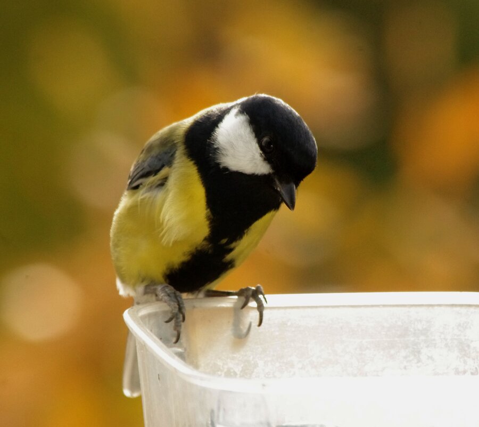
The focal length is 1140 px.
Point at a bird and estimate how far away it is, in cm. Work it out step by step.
Location: (208, 200)
Edge pixels: (127, 294), (287, 104)
Size in the image = √((287 − 127)² + (294 − 104)²) = 248 px
Physical size ≈ 7.1 cm
Distance from the camera = focal length × physical size ÷ size in the image = 1140 × 7.1 ÷ 248 = 32.6 cm
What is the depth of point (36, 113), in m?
0.351
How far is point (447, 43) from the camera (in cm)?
38.0
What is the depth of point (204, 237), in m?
0.324
